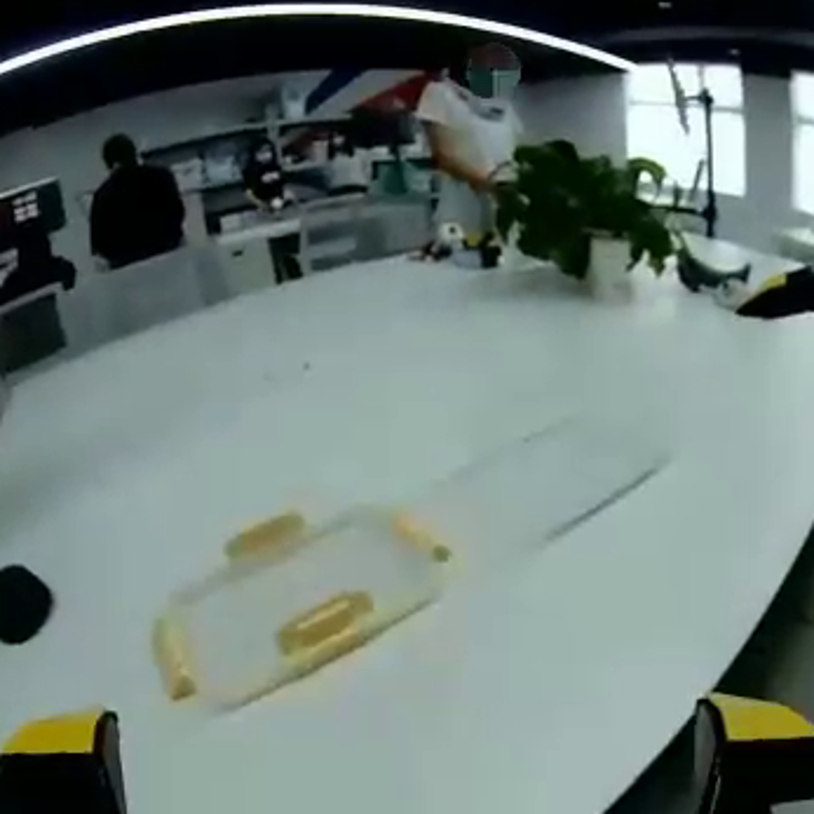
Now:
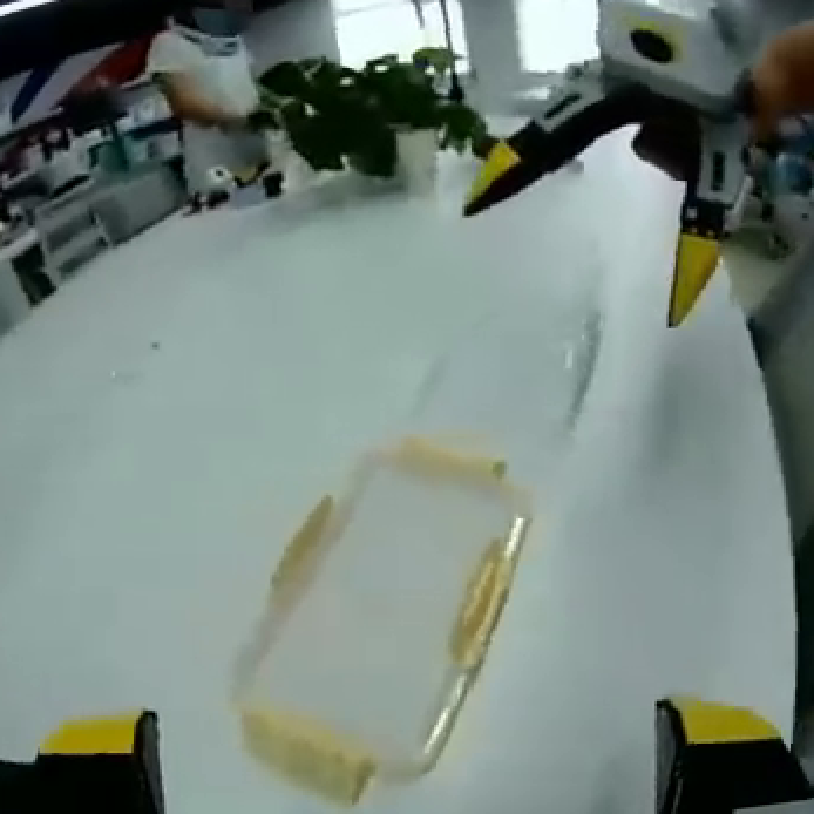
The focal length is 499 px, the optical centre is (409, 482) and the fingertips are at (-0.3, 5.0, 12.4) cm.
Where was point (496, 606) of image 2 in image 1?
[345, 640]
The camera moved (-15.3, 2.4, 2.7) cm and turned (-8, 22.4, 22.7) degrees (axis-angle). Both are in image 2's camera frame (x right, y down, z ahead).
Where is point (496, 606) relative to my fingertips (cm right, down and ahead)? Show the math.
Match in image 1: (345, 640)
Lens distortion: small
Corrected for the turn = (345, 640) rotated by (8, -22.4, -22.7) degrees = (199, 633)
Parallax in x = 199 - 496 = -297 px
Pixels from centre = 199 - 409 = -210 px
Depth = (focal length × move right - pixels from centre × move ahead) / parallax = (499 × (-15.3) - (-210) × 2.7) / (-297) = (-7634.7 - (-567)) / (-297) = -7067.7 / (-297) = 23.8 cm
Right of the camera ≈ 4.3 cm
Down from the camera ≈ 6.1 cm
From the fingertips = (right, down, depth) - fingertips = (4.3, 6.1, 23.8) - (-0.3, 5.0, 12.4) = (4.6, 1.1, 11.4) cm
Between the fingers? no
